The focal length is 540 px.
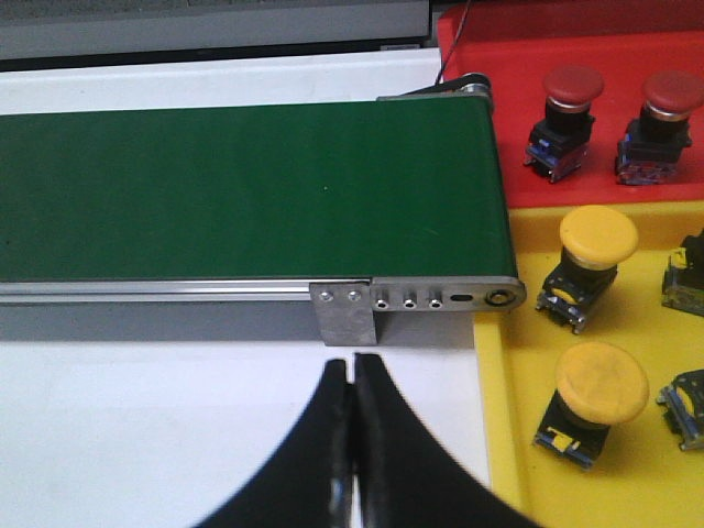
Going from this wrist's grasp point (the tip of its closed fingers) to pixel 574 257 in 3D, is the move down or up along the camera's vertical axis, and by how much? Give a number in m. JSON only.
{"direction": "up", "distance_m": 0.028}

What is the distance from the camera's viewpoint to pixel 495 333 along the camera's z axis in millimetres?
304

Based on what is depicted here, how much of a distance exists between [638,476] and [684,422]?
37mm

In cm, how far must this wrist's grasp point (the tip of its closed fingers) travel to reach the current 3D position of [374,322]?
20.4

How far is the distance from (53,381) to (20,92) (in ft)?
1.145

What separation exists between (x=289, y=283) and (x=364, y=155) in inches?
4.06

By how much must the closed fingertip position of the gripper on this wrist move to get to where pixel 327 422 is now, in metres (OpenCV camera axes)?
(-0.006, -0.005, -0.031)

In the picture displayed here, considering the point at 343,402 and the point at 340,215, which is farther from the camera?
the point at 340,215

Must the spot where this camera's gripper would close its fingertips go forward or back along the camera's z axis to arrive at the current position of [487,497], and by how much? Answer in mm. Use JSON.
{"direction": "back", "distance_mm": 51}

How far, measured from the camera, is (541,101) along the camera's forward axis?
1.531 ft

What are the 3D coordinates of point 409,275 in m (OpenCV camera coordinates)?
(0.033, 0.013, 0.287)

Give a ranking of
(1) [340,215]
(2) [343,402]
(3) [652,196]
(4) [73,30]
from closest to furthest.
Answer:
(2) [343,402]
(1) [340,215]
(3) [652,196]
(4) [73,30]

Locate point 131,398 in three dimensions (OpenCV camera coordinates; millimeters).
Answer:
(-134, 91, 337)

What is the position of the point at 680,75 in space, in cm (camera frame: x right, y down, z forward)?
(21.3, -11.3, 35.0)

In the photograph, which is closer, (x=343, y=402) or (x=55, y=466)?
(x=343, y=402)

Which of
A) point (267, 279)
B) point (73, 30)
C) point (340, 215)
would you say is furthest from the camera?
point (73, 30)

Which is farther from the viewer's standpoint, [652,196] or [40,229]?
[652,196]

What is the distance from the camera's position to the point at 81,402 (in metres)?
0.338

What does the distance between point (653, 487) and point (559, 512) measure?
0.050 meters

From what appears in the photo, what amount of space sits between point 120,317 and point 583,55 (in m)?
0.452

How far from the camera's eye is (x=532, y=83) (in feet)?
1.582

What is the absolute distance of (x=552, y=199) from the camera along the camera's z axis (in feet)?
1.187

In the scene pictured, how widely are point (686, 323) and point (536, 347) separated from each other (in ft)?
0.300

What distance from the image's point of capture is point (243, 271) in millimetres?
299

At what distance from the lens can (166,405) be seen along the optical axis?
0.332 m

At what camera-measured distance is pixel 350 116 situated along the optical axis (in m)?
0.369

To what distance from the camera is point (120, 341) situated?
1.190ft
